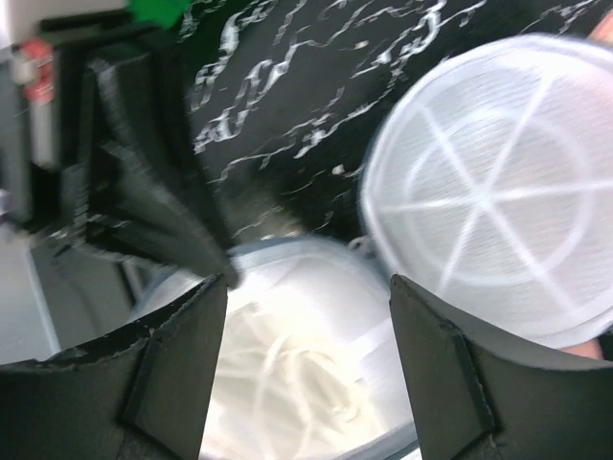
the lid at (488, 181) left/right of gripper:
Right.
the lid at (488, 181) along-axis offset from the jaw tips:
82 mm.
